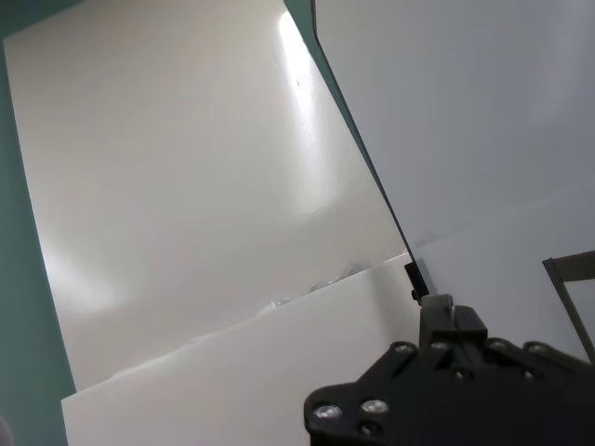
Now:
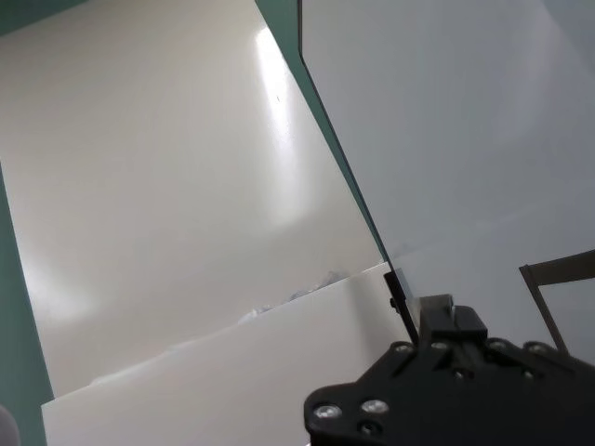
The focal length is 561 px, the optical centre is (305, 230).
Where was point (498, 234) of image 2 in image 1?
[519, 223]
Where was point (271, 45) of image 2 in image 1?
[291, 30]
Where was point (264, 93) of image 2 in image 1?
[284, 79]
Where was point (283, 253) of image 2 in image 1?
[303, 243]
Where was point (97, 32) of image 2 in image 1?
[116, 21]
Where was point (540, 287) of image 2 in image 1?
[566, 283]
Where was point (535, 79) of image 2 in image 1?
[555, 41]
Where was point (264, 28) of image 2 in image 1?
[284, 13]
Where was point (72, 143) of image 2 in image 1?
[92, 135]
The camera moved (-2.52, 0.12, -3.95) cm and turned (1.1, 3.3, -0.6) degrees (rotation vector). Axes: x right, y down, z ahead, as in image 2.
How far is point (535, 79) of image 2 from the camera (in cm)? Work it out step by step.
In image 1: (555, 41)
Lens distortion: small
Corrected for the turn = (555, 41) rotated by (-1.1, -3.3, 0.6) degrees = (518, 60)
Parallax in y = 60 - 79 = -19 px
Pixels from centre = 60 - 230 = -170 px
Depth = (focal length * move down - pixels from centre * move ahead) / parallax = (561 * 0.12 - (-170) * (-3.95)) / (-19) = (67.32 - 671.5) / (-19) = -604.18 / (-19) = 31.8 cm
